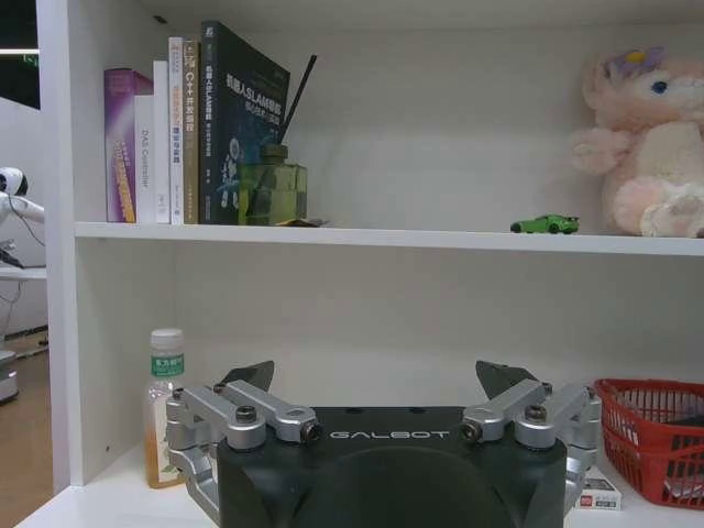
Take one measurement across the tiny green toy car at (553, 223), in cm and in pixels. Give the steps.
True size ≈ 7.9 cm
Edges: (512, 223), (579, 223)
Size in the image = 579 − 512 = 67 px
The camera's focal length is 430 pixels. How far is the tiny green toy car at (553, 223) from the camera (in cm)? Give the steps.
Distance = focal length × true size / size in the image = 430 × 7.9 / 67 = 50.7 cm
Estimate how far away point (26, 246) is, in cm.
340.9
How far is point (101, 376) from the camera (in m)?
0.590
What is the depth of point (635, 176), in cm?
56.7
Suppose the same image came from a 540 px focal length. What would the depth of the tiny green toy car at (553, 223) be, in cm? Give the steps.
Distance = focal length × true size / size in the image = 540 × 7.9 / 67 = 63.7 cm
